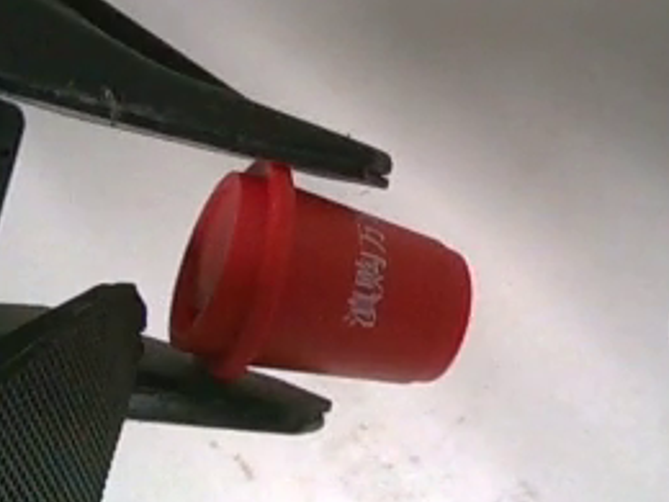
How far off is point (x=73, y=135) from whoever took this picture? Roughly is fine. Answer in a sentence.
The estimated depth of point (x=73, y=135) from the camera is 0.39 meters.
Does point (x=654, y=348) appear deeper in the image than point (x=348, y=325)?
Yep
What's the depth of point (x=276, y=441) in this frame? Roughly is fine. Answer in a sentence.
The photo places point (x=276, y=441) at a depth of 0.32 meters.
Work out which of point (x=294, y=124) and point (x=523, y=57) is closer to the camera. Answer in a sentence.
Comparing point (x=294, y=124) and point (x=523, y=57), the smaller distance from the camera belongs to point (x=294, y=124).
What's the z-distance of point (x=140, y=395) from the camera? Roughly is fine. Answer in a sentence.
In camera coordinates, point (x=140, y=395) has a depth of 0.16 meters.
